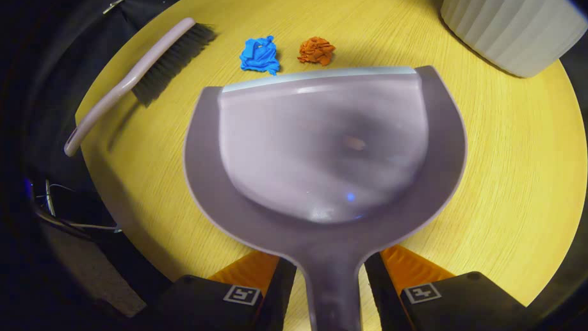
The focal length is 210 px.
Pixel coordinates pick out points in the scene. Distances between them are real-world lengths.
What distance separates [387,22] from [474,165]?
0.198 metres

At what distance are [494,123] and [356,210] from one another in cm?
16.3

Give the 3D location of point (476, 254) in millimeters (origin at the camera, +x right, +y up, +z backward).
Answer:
(149, -94, -107)

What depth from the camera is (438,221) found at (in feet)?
0.404

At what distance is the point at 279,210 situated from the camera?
0.150 meters

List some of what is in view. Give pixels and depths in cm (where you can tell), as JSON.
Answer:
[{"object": "orange scrap", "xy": [316, 50], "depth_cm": 15.5}, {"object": "dustpan", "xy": [327, 159], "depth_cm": 14.7}, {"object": "broom", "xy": [135, 82]}, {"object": "worktop", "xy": [513, 171]}, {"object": "blue scrap", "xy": [260, 54], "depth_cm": 16.1}]

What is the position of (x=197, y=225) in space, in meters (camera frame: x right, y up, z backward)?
(-0.091, -0.063, -0.169)

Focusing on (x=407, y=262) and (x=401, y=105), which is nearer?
(x=407, y=262)

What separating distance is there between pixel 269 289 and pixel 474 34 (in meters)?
0.299

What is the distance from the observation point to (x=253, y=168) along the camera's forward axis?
15.8 cm

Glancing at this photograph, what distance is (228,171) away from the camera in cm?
16.1

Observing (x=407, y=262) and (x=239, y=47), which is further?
(x=239, y=47)

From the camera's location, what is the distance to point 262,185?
155 mm

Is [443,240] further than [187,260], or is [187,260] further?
[187,260]

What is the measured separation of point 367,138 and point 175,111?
204 millimetres

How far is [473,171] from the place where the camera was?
0.121 meters

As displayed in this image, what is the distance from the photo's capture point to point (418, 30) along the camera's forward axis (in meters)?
0.149

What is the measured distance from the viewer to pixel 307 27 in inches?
7.04
